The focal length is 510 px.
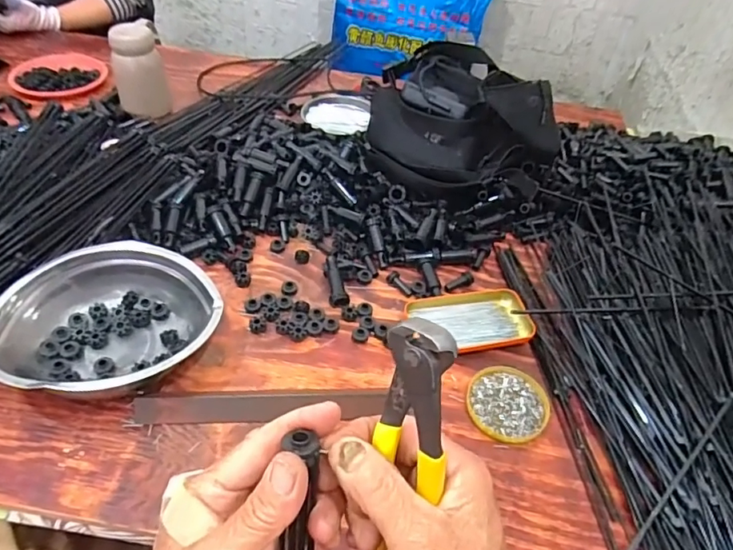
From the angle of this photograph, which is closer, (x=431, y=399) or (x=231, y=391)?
(x=431, y=399)

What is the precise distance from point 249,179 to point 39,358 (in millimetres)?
337

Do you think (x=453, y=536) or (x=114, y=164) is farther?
(x=114, y=164)

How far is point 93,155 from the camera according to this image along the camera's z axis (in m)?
0.685

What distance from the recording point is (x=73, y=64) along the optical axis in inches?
39.37

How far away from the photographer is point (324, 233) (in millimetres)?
705

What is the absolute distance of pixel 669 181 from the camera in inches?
31.14

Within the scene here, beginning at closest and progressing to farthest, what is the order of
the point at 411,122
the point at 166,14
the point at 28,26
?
the point at 411,122 < the point at 28,26 < the point at 166,14

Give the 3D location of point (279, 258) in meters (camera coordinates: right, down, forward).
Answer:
(-0.115, -0.022, 0.678)

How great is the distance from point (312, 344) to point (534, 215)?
39.2 centimetres

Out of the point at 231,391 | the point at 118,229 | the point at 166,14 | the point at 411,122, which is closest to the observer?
the point at 231,391

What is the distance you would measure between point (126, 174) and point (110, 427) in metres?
0.349

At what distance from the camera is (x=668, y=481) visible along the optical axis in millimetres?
470

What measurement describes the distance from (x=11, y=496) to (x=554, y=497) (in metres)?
0.492

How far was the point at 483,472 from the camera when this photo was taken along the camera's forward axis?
25.4 cm

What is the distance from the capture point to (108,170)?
68.0 centimetres

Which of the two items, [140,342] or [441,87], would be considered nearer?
[140,342]

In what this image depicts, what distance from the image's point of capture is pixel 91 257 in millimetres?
567

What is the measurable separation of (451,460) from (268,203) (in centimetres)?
52.8

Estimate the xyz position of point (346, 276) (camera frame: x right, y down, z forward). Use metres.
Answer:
(-0.026, 0.002, 0.648)

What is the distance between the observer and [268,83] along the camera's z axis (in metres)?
1.027

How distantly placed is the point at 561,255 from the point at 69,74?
0.937m

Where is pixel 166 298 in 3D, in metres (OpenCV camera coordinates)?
(-0.237, 0.028, 0.603)
